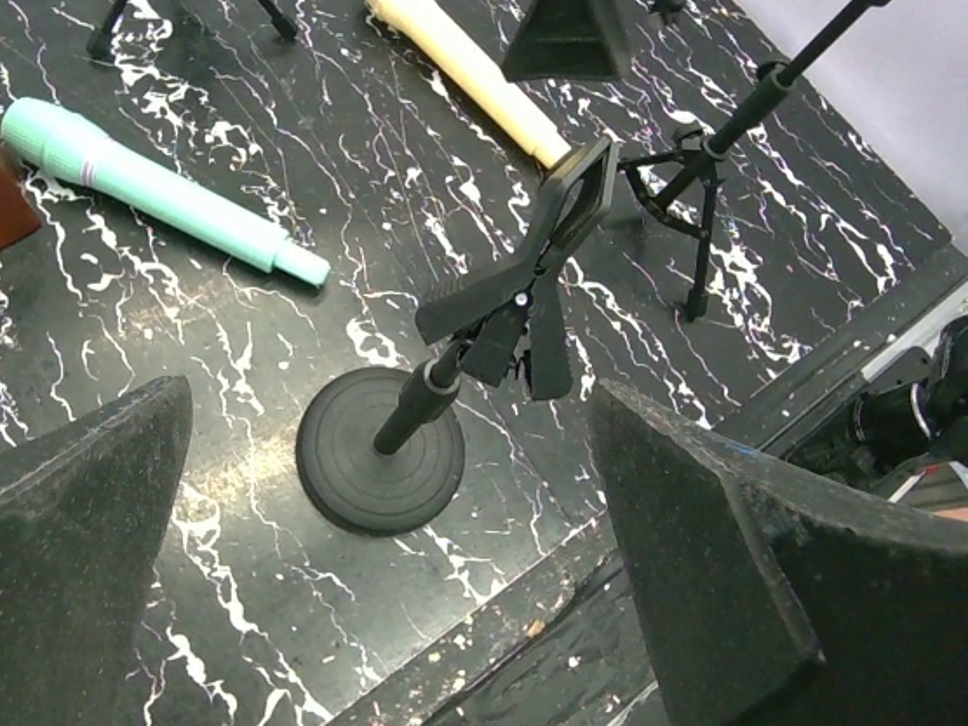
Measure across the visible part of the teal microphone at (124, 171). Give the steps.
Real size ≈ 23.5 cm
Endpoints: (2, 117), (329, 264)
Size in pixels = sqrt((329 - 2)^2 + (264 - 117)^2) = 359 px
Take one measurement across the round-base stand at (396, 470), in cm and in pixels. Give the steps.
Real size ≈ 10.7 cm
Endpoints: (314, 401), (443, 509)
Size in pixels = sqrt((443 - 314)^2 + (509 - 401)^2) = 168 px
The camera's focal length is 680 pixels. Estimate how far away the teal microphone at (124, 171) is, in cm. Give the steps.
Distance from the camera = focal length * real size / size in pixels = 680 * 23.5 / 359 = 44.5 cm
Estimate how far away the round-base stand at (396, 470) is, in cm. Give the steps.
Distance from the camera = focal length * real size / size in pixels = 680 * 10.7 / 168 = 43.3 cm
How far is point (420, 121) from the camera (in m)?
0.569
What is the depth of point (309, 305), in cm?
48.0
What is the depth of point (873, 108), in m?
0.682
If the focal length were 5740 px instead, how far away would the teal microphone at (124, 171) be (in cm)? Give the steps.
Distance from the camera = focal length * real size / size in pixels = 5740 * 23.5 / 359 = 375.7 cm
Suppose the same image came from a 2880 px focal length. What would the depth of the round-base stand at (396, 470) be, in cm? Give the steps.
Distance from the camera = focal length * real size / size in pixels = 2880 * 10.7 / 168 = 183.4 cm
